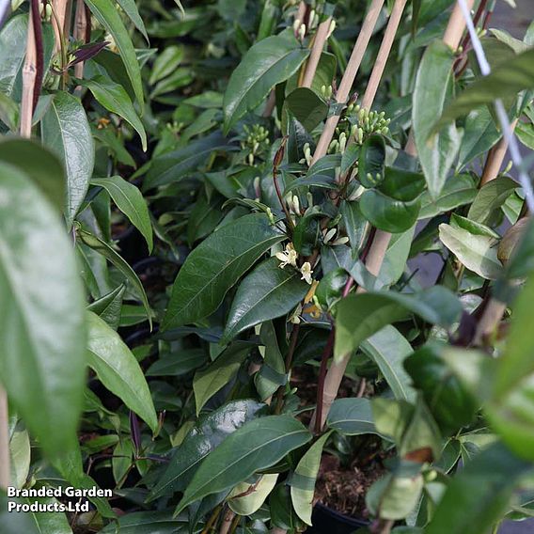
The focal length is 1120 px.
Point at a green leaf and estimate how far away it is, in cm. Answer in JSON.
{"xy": [427, 114], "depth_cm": 64.4}
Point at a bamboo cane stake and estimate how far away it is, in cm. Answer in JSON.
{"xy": [316, 52], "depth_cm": 89.9}
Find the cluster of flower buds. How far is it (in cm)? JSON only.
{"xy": [255, 141], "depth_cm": 100.5}
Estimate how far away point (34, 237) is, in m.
0.537
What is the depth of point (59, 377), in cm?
53.5
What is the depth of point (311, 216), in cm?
75.8
